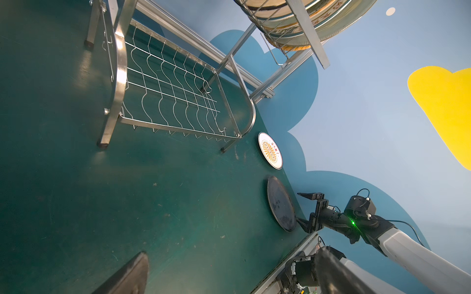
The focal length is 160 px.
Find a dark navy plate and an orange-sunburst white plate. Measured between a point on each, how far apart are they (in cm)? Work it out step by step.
Dark navy plate: pixel (280, 203), depth ≈ 61.0 cm
Orange-sunburst white plate: pixel (270, 150), depth ≈ 73.1 cm
Gap across the image ≈ 18.7 cm
Depth gap = 73.1 - 61.0 = 12.1 cm
Total distance = √(gap across the image² + depth gap²) = √(18.7² + 12.1²) = 22.3 cm
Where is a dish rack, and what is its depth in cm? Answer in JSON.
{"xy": [120, 76], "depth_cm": 20.3}
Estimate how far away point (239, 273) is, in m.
0.370
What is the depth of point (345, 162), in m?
0.711
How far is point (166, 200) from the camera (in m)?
0.318
